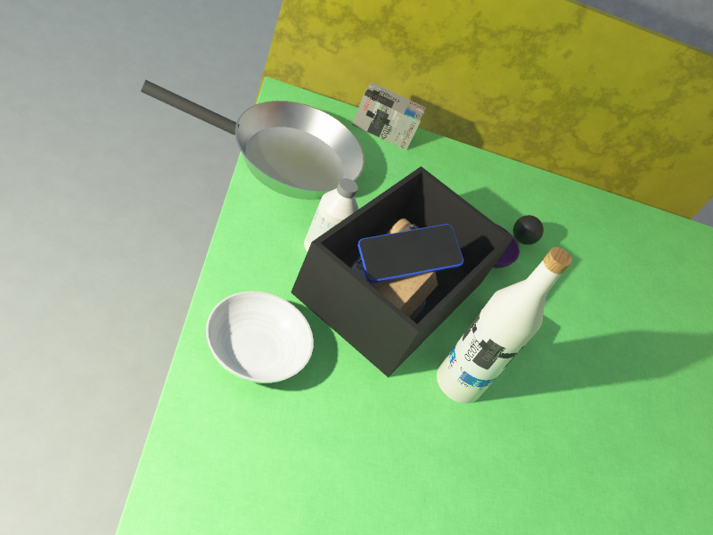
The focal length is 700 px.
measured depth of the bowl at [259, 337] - 1.0 m.
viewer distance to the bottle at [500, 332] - 0.9 m.
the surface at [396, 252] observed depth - 1.1 m.
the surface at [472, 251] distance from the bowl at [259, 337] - 0.4 m.
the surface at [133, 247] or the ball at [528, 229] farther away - The surface at [133, 247].
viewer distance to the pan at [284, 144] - 1.3 m.
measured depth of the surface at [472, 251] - 1.2 m.
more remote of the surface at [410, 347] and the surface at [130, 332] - The surface at [130, 332].
